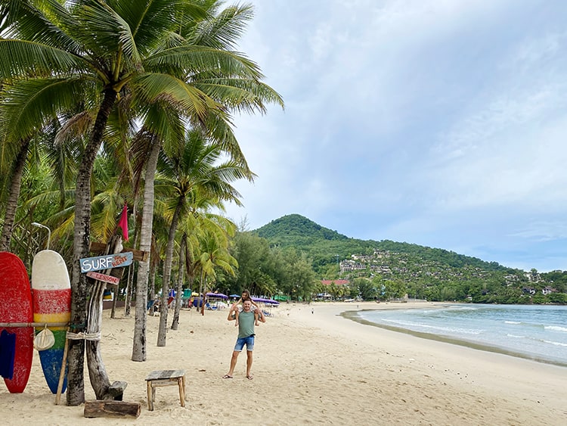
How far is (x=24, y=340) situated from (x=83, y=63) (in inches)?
159

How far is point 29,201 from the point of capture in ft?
46.6

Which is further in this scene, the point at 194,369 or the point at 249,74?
the point at 194,369

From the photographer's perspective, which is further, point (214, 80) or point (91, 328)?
point (214, 80)

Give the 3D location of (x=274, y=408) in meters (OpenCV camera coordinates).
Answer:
(-0.13, 2.77, 5.22)

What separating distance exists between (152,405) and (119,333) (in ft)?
30.2

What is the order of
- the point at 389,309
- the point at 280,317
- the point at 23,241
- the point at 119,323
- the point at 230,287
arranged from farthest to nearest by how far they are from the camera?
the point at 389,309 > the point at 230,287 > the point at 280,317 > the point at 23,241 > the point at 119,323

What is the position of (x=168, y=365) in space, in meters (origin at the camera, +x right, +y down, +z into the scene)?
(-2.52, 3.32, 8.06)

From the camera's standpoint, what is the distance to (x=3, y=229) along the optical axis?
764 cm

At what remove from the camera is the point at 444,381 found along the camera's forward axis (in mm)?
8188

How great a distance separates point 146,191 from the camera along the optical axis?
851cm

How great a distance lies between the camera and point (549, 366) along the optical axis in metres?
13.2

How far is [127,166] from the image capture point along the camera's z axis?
788cm

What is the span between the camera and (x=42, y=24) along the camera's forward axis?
545 centimetres

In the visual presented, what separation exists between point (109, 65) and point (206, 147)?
5619mm

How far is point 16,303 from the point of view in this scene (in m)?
5.04

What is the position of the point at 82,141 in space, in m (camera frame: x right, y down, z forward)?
(-5.61, -2.01, 10.31)

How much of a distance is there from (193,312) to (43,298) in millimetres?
22117

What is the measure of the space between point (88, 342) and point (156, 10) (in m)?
4.76

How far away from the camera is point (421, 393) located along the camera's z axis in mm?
6766

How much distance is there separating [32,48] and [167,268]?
24.9 feet

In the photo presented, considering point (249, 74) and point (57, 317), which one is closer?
point (57, 317)

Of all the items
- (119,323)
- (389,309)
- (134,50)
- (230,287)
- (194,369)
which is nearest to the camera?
(134,50)
